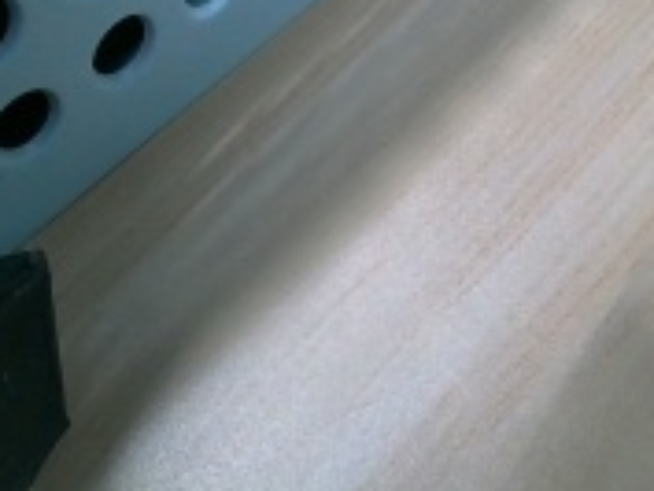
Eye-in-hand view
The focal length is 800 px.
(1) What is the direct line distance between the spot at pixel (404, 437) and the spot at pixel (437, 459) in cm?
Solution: ~0.5 cm
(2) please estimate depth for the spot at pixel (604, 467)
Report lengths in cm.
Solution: ~9.8 cm
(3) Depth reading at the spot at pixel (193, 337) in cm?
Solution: ~10.4 cm
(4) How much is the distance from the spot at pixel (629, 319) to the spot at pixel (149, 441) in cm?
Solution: ~6.4 cm
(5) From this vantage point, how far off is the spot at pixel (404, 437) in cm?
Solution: ~9.9 cm
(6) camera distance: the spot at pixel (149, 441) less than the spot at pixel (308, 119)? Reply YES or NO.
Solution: YES
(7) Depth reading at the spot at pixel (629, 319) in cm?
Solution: ~10.7 cm
